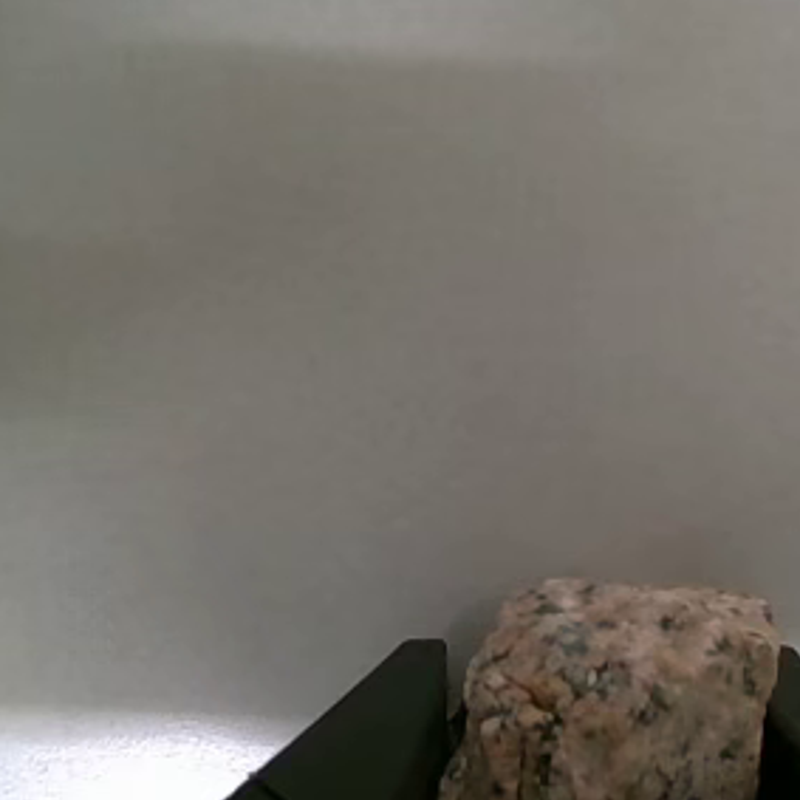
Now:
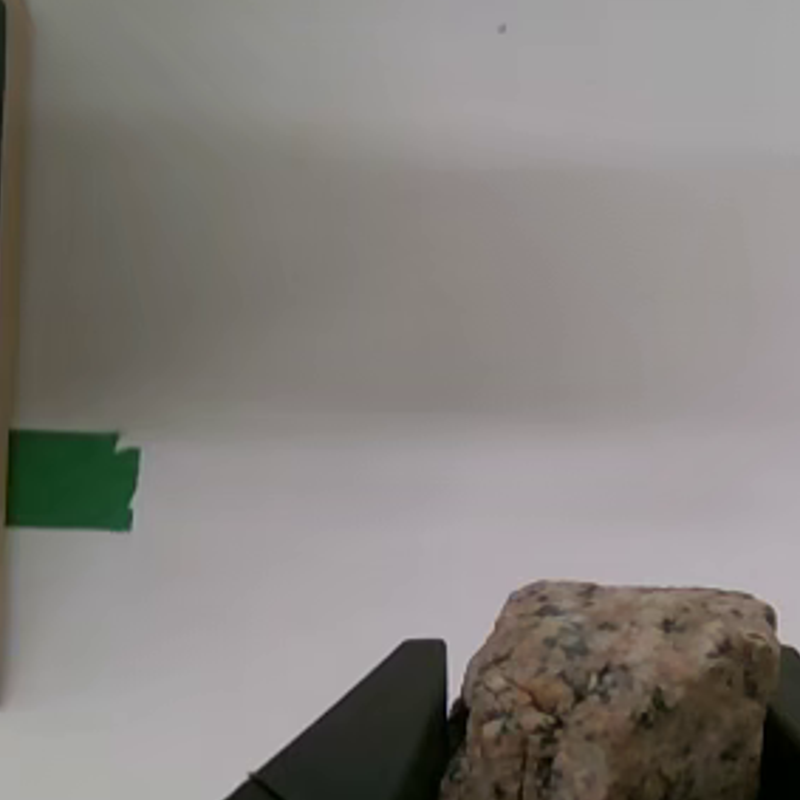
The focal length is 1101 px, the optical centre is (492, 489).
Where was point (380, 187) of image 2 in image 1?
out of view
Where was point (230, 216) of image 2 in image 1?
out of view
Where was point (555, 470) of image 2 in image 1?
out of view
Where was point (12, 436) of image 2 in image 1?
out of view
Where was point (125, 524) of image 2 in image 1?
out of view
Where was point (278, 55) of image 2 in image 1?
out of view
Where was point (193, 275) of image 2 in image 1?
out of view
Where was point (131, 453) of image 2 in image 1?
out of view
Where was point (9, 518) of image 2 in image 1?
out of view
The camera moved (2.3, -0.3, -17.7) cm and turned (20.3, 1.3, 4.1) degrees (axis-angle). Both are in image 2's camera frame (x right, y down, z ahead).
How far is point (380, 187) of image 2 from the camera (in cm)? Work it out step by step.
Same point in image 1: out of view, so can't triangulate
Estimated depth ≈ 30.5 cm
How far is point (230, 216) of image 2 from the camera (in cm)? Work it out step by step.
Same point in image 1: out of view, so can't triangulate
Estimated depth ≈ 30.0 cm
